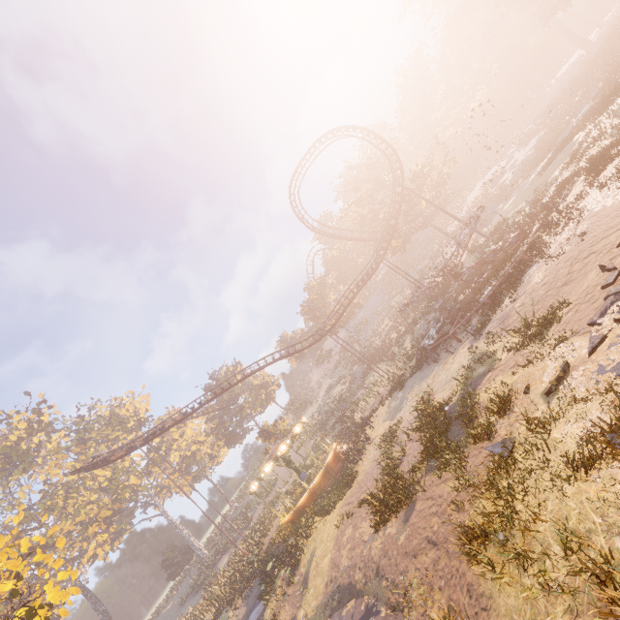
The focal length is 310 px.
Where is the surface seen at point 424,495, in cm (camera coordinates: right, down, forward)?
(398, 643, 1075)

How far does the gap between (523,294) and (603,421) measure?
10.1 meters

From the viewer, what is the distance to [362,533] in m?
13.2

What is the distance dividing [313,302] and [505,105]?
73.5 meters

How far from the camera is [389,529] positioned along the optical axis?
1127cm

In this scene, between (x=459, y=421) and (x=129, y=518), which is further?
(x=129, y=518)

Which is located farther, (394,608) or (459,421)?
(459,421)

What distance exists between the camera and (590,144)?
2228cm

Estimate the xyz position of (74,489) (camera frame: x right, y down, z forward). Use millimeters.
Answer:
(-33529, 25542, 44062)

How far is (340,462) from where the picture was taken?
87.2 feet

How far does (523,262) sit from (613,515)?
53.0 ft

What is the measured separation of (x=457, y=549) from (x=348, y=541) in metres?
8.94

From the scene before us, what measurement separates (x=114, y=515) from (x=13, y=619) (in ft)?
138

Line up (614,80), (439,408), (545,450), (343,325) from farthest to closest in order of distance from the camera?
(343,325), (614,80), (439,408), (545,450)

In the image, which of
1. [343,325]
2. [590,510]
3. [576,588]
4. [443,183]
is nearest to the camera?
[576,588]

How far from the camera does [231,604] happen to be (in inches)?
972

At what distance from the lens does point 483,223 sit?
44.0 m

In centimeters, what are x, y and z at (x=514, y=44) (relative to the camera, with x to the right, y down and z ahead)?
(3914, -5080, 5922)

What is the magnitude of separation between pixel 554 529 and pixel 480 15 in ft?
274

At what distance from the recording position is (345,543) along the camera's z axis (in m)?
14.2

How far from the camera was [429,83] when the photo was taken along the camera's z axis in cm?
6406

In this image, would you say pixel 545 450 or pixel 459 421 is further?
pixel 459 421

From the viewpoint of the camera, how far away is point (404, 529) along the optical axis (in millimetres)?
10414
